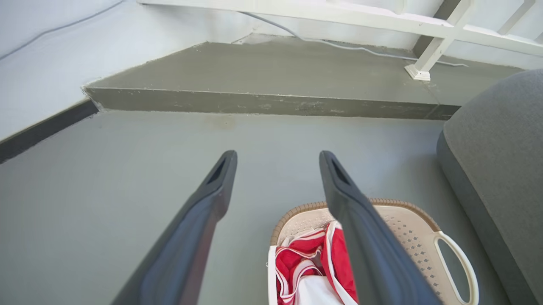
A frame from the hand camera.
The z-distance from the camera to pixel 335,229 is 34.8 centimetres.
